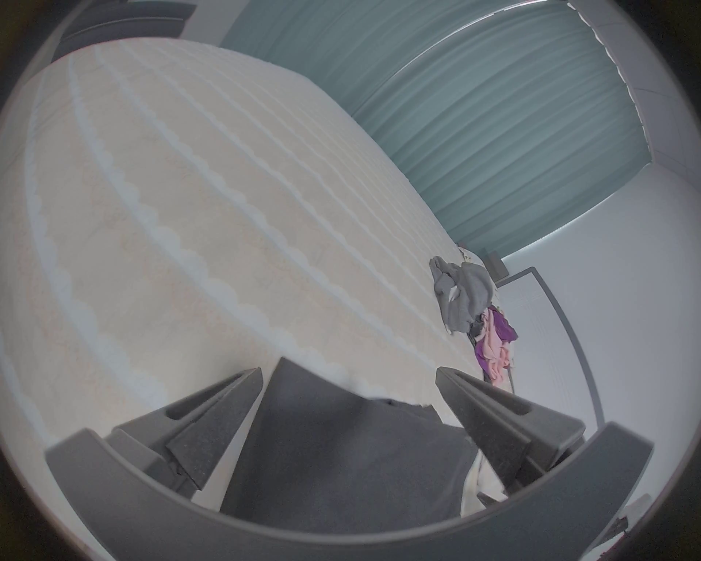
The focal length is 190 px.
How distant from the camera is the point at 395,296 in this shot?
27.9cm

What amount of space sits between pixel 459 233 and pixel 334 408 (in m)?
1.725

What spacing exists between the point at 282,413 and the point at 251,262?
114mm

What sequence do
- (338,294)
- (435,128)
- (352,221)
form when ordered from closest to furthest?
(338,294), (352,221), (435,128)

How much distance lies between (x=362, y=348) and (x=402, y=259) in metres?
0.225

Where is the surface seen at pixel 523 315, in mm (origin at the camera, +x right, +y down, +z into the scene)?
(1111, 216, 939)

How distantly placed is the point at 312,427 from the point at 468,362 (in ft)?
1.474

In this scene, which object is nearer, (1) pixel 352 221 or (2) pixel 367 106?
(1) pixel 352 221

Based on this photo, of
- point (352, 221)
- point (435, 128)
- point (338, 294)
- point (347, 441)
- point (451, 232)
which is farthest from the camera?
point (451, 232)

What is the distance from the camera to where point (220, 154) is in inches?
6.23

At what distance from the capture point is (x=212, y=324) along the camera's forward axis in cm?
10.5

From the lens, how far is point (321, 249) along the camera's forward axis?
21.0 centimetres

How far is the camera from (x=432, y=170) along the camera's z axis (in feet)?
4.009

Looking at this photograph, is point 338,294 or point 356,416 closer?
point 356,416

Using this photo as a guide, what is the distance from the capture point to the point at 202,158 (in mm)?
141

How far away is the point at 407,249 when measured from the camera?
15.88 inches

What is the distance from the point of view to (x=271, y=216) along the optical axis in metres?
0.178

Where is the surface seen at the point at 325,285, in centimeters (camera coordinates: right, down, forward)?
(-2.5, 0.4, 19.0)

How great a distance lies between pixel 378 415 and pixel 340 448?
0.049 metres

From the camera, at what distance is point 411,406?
0.188 meters

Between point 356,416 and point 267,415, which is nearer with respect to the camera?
point 267,415

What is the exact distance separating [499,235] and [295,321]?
1834mm

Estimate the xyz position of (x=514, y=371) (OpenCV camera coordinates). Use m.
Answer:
(0.906, 0.498, 0.776)
